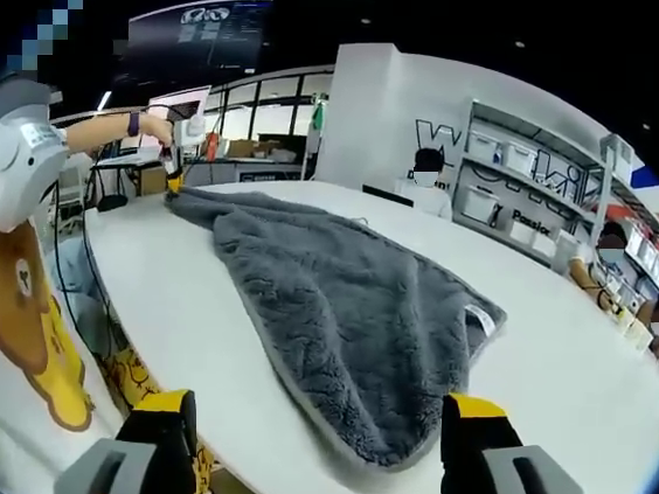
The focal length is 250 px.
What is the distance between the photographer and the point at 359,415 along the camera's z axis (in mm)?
123

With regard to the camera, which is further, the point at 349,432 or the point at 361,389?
the point at 361,389

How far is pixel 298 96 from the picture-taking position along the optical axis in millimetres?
3581

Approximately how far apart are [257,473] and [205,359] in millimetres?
102

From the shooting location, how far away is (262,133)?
4.06 metres

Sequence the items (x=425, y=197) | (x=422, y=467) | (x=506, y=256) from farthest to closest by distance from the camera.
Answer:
(x=425, y=197)
(x=506, y=256)
(x=422, y=467)

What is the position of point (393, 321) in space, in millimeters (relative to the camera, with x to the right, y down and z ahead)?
(64, 73, 230)

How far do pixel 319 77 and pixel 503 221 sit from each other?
3.35m

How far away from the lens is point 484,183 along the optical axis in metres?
2.18

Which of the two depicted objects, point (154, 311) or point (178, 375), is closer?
point (178, 375)

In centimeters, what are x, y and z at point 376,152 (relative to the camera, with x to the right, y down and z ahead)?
(53.9, -109.0, 263.6)

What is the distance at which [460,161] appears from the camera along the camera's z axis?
6.316 ft

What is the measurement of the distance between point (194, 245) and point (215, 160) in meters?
2.26

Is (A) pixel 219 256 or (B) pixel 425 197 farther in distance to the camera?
(B) pixel 425 197

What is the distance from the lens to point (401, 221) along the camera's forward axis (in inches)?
30.24

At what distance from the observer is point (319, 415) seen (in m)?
0.12

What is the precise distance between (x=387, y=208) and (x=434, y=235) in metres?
0.29

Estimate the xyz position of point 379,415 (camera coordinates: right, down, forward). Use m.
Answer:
(0.034, 0.110, 0.133)

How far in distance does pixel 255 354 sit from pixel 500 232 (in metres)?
2.30

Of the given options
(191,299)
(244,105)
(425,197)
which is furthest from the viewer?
(244,105)

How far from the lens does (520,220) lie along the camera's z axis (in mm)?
1973

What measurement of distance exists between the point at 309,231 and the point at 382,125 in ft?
8.49

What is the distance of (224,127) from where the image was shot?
178.91 inches
